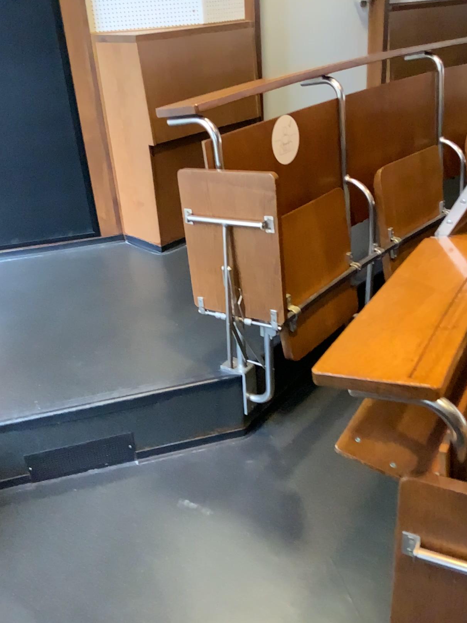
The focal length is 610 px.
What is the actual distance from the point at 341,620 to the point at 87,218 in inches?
80.8

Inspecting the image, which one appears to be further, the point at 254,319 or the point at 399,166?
the point at 399,166

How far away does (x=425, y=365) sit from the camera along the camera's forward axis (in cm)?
84

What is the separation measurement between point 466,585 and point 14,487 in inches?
52.4

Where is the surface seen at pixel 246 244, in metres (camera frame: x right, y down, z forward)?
(0.03, -0.17, 1.59)

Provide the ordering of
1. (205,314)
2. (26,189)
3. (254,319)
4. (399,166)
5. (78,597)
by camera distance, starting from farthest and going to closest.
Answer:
(26,189) > (399,166) > (205,314) > (254,319) > (78,597)

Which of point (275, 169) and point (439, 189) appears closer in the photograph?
point (275, 169)

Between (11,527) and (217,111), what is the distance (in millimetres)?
1717

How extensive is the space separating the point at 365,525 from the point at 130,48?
196 cm

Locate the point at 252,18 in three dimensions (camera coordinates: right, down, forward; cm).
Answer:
(8, -132, 276)

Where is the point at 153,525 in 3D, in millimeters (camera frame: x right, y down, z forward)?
(-212, 567, 1637)

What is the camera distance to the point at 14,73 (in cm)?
247

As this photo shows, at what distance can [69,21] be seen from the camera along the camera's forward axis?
2.45 m

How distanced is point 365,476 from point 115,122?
177 cm

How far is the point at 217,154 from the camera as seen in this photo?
1.76 m

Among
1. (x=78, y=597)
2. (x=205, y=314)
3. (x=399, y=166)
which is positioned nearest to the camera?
(x=78, y=597)

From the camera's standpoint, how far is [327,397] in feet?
7.03

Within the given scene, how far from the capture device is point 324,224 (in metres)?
1.94

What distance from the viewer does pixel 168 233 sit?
276 cm

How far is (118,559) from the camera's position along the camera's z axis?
154cm

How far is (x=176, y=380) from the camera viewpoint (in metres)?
1.83

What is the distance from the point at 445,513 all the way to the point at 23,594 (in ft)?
3.55

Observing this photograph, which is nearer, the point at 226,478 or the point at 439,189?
the point at 226,478
